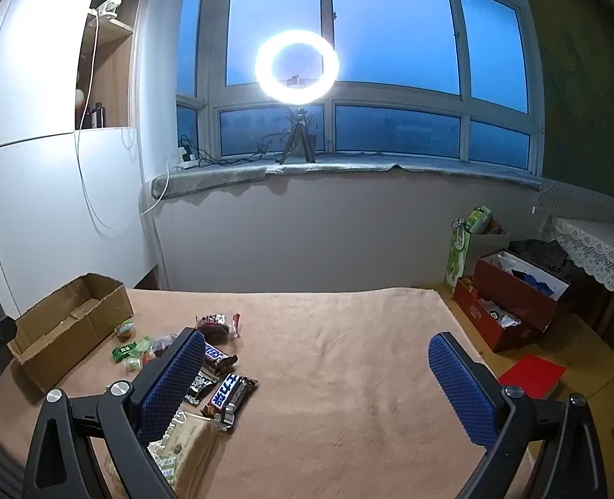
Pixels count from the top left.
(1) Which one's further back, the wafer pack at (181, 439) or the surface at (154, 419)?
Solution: wafer pack at (181, 439)
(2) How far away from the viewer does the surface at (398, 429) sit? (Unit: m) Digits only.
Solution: 0.223
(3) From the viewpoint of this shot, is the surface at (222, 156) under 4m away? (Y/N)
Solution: Y
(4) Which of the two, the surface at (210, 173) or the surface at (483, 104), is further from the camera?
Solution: surface at (483, 104)
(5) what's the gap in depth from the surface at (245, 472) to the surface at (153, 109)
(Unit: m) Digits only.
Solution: 0.623
